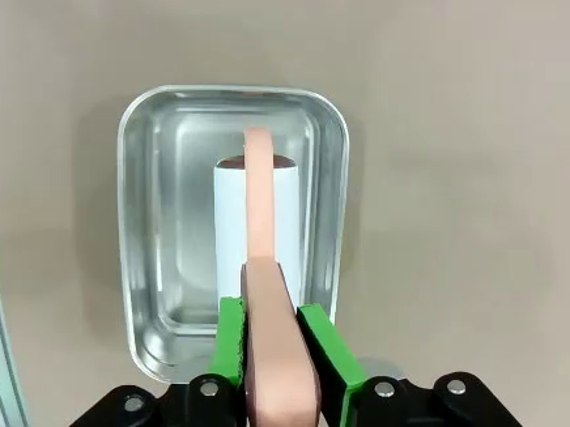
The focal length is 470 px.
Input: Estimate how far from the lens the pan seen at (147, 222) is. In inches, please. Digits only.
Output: 11
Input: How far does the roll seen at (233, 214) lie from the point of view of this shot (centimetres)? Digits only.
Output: 21
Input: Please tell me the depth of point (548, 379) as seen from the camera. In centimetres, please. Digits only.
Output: 40
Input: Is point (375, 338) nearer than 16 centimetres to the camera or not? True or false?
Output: False.
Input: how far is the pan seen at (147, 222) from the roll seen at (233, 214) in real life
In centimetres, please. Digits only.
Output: 9
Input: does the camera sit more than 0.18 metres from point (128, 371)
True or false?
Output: True.
